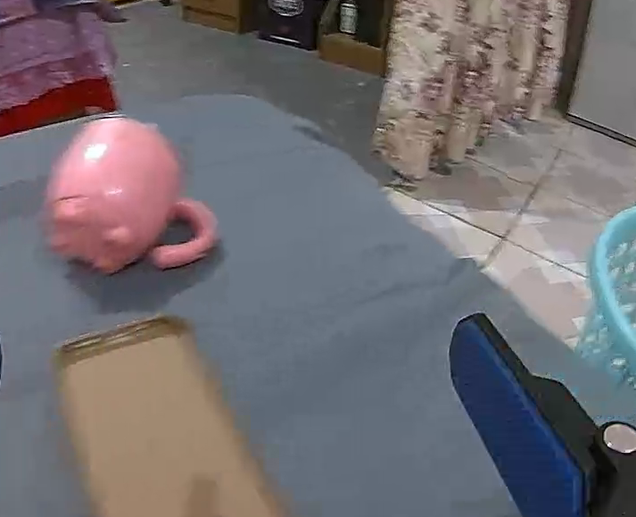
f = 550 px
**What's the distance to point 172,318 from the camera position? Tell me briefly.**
The z-distance from the camera to point 172,318 is 280 millimeters.

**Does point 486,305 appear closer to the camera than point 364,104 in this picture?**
yes

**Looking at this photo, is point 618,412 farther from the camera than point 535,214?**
no

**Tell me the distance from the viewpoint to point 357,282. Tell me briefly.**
Judging by eye, point 357,282 is 330 millimeters from the camera.

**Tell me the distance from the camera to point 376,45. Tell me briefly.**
Point 376,45 has a depth from the camera of 1959 millimeters.

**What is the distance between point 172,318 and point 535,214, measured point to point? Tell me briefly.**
Point 172,318 and point 535,214 sit about 1217 millimeters from each other.

